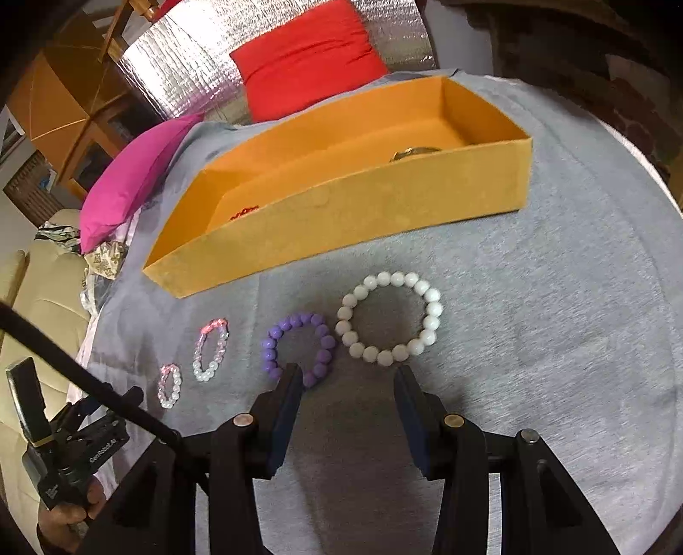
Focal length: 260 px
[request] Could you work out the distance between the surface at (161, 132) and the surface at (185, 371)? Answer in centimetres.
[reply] distance from the surface at (161, 132) to the surface at (185, 371) is roughly 62.3 cm
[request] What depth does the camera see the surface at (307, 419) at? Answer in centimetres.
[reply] The surface at (307, 419) is at a depth of 14.6 cm.
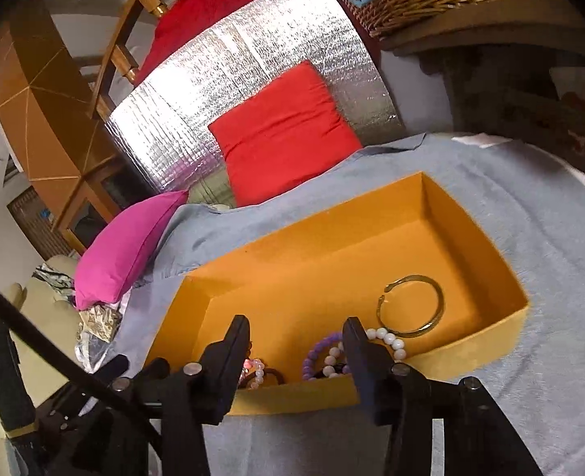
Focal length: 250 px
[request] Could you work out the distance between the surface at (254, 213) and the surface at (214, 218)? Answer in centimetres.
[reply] distance from the surface at (254, 213) to the surface at (214, 218) is roughly 12.4 cm
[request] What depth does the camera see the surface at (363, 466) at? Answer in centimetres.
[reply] The surface at (363, 466) is at a depth of 11.5 cm.
